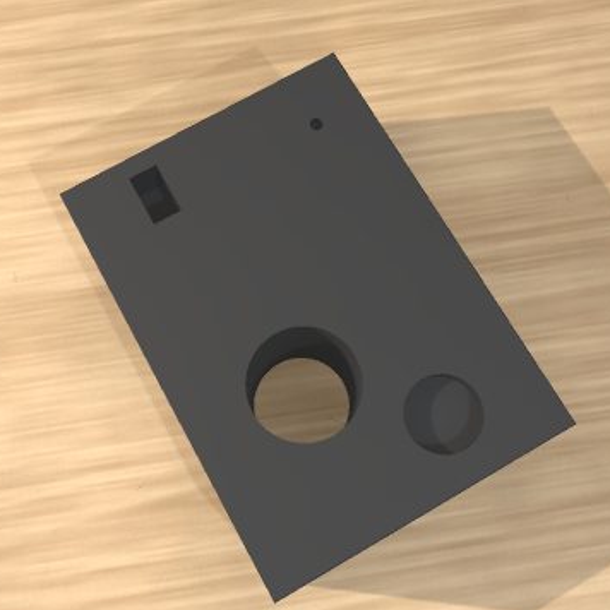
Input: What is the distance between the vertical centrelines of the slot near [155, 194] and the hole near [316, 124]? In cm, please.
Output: 5
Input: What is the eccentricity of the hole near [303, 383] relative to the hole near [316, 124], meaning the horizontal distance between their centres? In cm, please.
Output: 8
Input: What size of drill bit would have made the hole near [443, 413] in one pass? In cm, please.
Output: 2
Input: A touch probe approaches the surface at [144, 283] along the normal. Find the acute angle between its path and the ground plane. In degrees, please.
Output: 90
